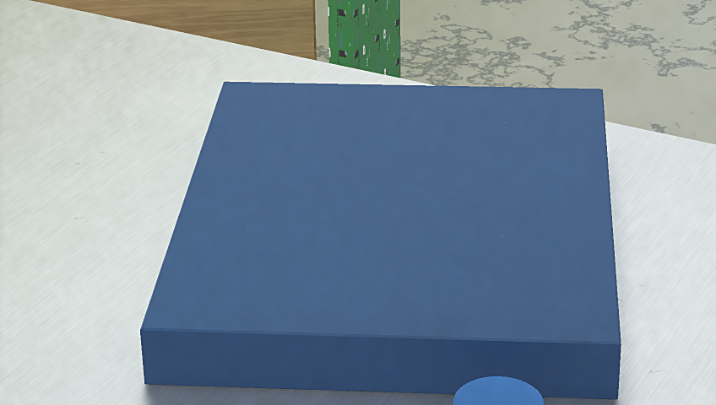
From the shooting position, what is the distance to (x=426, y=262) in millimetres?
846

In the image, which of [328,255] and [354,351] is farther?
[328,255]

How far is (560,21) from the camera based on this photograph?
327.6 cm

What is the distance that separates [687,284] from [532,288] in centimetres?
9.5

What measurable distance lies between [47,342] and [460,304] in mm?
185

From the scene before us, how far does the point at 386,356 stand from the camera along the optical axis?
2.621ft

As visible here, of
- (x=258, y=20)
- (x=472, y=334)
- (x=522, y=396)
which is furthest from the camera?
(x=258, y=20)

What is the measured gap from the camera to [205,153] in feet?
3.095

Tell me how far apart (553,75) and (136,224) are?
86.43 inches

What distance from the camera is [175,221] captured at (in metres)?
0.942

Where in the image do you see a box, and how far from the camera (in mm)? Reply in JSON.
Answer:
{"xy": [393, 243], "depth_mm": 862}

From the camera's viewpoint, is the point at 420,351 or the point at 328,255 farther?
the point at 328,255

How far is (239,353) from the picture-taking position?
0.804 meters

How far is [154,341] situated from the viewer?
2.640 ft

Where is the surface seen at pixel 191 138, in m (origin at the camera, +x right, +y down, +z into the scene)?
(-0.089, -0.034, 1.022)

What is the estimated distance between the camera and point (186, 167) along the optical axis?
3.256 ft

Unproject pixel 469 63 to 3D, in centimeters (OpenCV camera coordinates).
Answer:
(18.3, -22.7, 312.9)

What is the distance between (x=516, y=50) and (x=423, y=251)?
2347 millimetres
